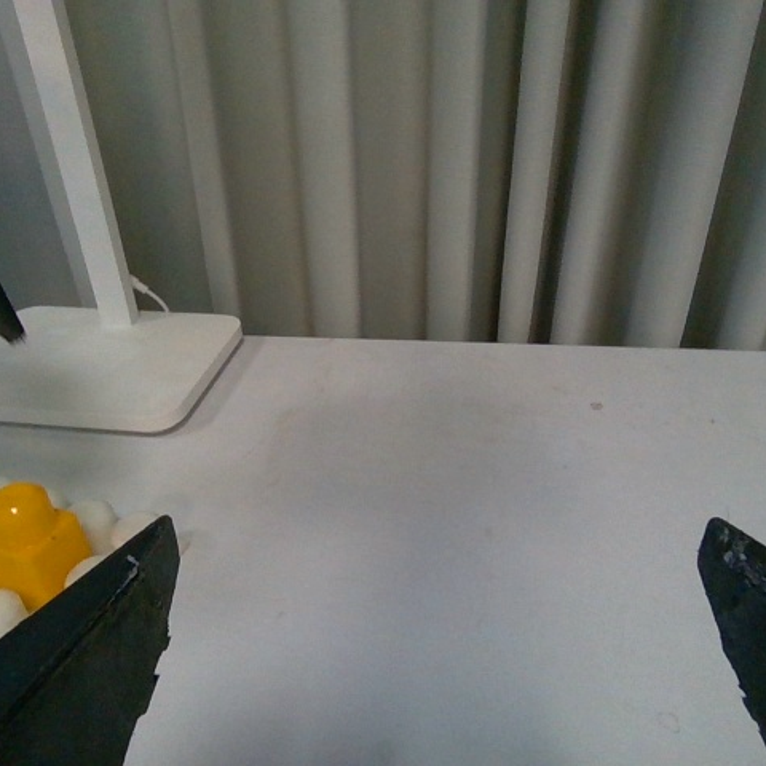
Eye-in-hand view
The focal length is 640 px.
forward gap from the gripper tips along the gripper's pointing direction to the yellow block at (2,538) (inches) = 4.6
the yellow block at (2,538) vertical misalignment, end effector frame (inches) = 4.4 down
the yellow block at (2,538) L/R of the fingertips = left
